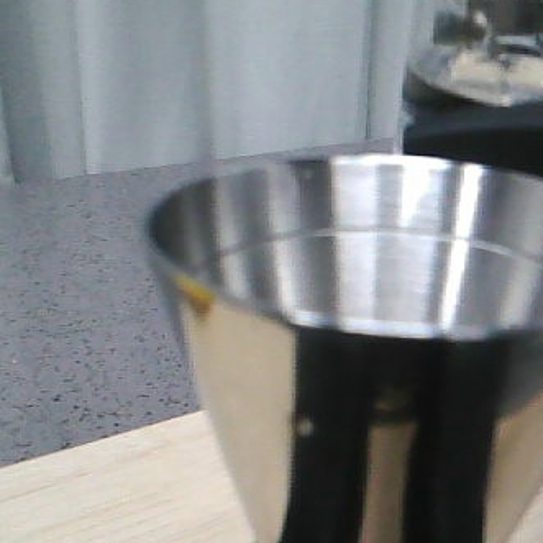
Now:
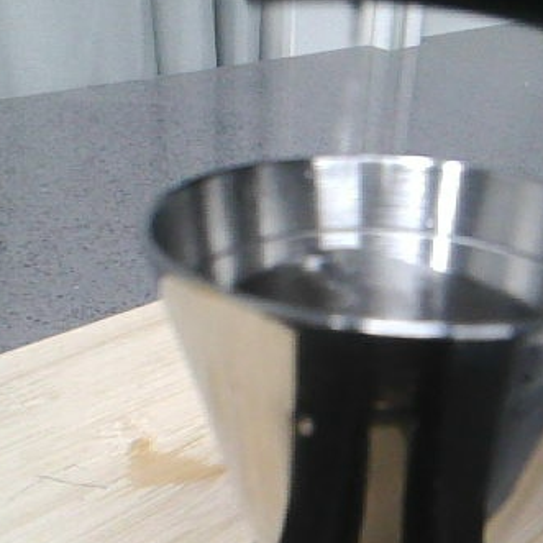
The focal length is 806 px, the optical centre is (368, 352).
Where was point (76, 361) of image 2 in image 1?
hidden
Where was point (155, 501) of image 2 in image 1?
out of view
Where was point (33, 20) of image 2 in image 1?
[264, 87]
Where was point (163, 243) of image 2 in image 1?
on the gripper
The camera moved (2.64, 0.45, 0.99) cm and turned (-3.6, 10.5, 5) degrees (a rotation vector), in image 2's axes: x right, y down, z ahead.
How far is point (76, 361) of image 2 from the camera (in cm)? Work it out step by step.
Same point in image 1: hidden, so can't triangulate
Estimated depth ~ 28.2 cm
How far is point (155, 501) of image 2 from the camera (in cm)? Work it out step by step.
Same point in image 1: out of view, so can't triangulate
Estimated depth ~ 22.9 cm
